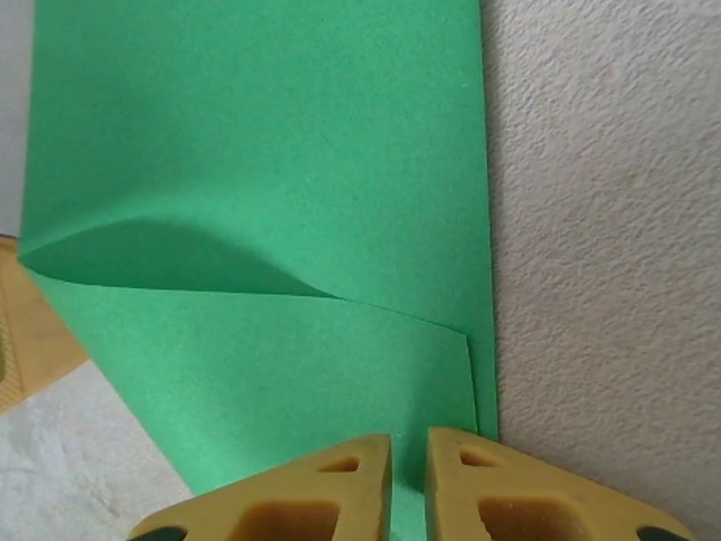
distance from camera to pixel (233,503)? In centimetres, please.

About 7.2 cm

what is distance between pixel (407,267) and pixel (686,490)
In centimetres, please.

About 4.5 cm

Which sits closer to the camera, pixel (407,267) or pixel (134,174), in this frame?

Pixel (407,267)

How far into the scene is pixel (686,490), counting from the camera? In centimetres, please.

About 7.0 cm

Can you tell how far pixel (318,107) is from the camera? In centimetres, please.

About 9.0 cm

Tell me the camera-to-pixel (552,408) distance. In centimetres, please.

About 7.9 cm

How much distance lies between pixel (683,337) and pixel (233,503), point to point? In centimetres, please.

About 5.4 cm

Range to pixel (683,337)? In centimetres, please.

About 6.6 cm

